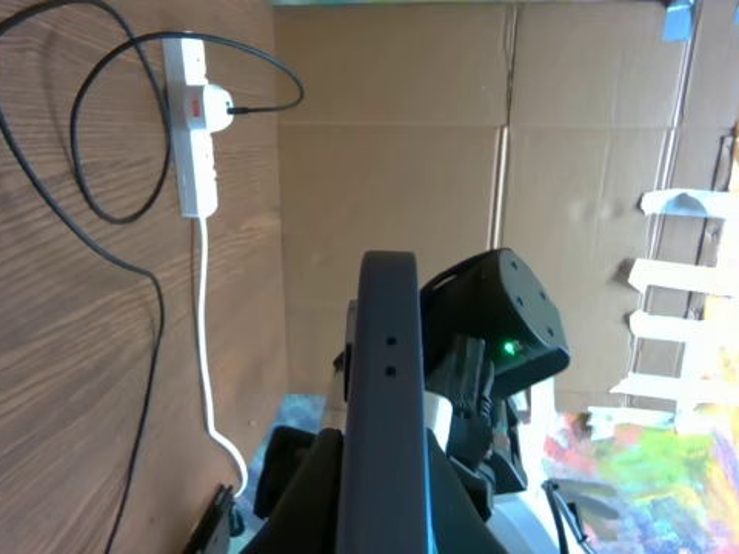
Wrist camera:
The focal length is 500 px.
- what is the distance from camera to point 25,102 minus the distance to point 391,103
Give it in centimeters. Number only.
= -59.6
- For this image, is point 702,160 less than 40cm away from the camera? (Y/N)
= N
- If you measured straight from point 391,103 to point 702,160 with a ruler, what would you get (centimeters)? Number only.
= 58.1
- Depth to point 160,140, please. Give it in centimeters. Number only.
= 54.5
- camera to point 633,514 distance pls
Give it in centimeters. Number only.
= 115.7
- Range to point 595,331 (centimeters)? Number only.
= 103.3
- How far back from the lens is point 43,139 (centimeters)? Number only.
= 37.2
